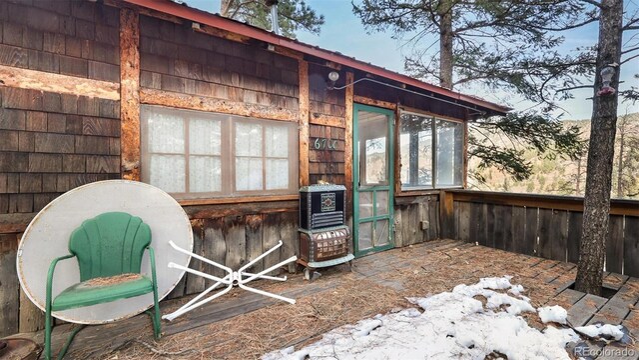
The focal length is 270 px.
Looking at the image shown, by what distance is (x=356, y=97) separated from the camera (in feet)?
12.5

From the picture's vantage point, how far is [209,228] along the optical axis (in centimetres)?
273

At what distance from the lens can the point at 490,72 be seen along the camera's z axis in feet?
18.1

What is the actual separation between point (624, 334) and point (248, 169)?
335 centimetres

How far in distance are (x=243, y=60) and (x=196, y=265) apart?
2.20 metres

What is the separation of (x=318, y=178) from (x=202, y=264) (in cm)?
164

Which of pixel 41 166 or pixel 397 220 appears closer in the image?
pixel 41 166

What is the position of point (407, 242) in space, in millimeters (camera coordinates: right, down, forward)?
(1490, 1052, 4516)

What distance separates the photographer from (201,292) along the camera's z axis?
271 cm

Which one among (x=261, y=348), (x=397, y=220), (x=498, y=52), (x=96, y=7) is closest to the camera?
(x=261, y=348)

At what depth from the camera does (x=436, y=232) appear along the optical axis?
494 centimetres

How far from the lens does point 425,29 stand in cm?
617

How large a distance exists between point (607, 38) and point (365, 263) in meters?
3.43

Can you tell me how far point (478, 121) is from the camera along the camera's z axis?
251 inches

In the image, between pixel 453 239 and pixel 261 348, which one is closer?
pixel 261 348

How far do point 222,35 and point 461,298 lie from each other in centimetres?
340

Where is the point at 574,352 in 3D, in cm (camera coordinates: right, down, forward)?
(163, 110, 171)

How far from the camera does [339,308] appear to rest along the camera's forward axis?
2330mm

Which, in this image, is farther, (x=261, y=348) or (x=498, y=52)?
(x=498, y=52)

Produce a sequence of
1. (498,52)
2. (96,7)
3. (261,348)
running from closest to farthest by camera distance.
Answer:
(261,348)
(96,7)
(498,52)

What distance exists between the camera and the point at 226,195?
282 centimetres

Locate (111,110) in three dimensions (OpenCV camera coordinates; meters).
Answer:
(-1.75, -0.58, 2.26)

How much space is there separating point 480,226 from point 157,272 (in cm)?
469
